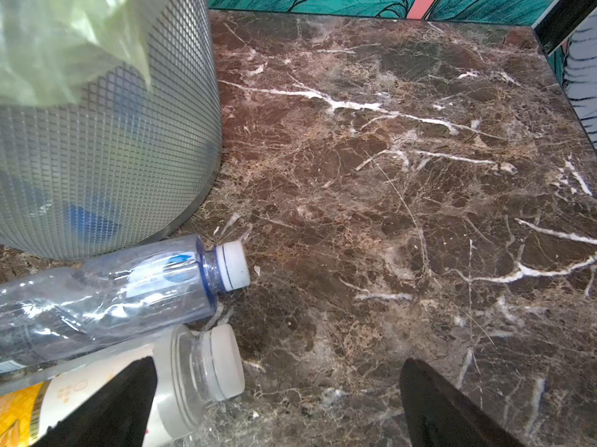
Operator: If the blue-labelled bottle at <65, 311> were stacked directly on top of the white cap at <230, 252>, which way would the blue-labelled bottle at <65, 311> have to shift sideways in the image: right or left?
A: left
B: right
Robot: B
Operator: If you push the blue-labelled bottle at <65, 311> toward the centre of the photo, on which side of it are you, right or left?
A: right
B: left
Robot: B
